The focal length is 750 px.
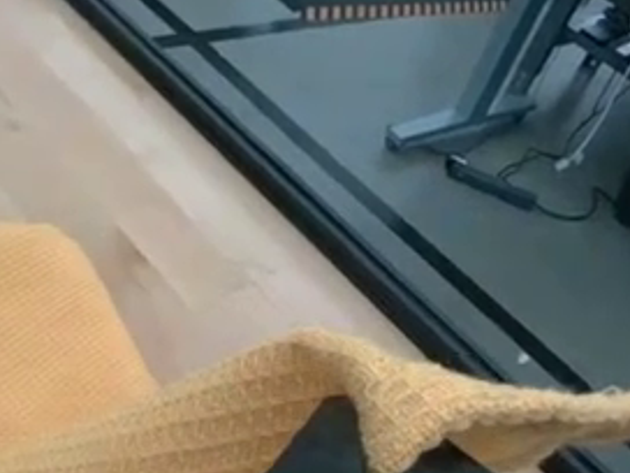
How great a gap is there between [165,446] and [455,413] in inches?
2.11

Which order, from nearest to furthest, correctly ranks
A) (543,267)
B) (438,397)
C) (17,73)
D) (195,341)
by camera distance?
1. (438,397)
2. (195,341)
3. (17,73)
4. (543,267)

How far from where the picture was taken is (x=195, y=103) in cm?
57.7

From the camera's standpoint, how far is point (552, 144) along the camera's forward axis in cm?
272.2

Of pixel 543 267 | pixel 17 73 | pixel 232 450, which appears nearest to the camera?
pixel 232 450

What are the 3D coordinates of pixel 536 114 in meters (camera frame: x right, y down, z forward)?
(0.817, -0.444, 2.852)

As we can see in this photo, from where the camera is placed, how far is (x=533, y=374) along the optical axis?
1817 mm

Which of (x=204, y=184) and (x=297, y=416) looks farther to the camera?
(x=204, y=184)

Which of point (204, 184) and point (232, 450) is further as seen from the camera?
point (204, 184)

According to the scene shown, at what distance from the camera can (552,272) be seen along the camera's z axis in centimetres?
215.7

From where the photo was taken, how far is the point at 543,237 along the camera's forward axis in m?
2.27

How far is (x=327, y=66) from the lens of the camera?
103.46 inches

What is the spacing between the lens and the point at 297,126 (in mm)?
2300

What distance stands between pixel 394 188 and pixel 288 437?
212.0 centimetres

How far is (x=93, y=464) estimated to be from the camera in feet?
0.42

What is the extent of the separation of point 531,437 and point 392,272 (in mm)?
401

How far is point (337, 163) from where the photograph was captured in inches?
87.42

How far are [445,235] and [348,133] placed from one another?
470 mm

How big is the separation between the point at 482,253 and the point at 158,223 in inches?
68.01

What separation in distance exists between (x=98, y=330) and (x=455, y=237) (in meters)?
1.83

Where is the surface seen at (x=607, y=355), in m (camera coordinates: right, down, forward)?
(0.766, 0.315, 1.967)

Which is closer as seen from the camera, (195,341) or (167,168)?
(195,341)

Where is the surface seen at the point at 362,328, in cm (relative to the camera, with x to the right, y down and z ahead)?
(3.0, 5.8, 47.4)
